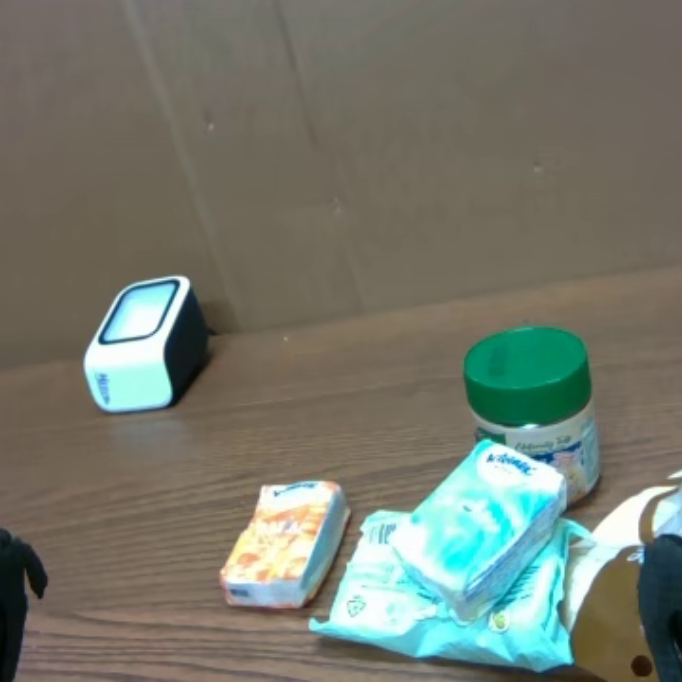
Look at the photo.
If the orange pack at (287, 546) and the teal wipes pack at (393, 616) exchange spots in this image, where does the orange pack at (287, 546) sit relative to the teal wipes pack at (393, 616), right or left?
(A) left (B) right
(B) right
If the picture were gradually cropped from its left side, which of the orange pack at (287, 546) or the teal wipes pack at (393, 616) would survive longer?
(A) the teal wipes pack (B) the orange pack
(A) the teal wipes pack
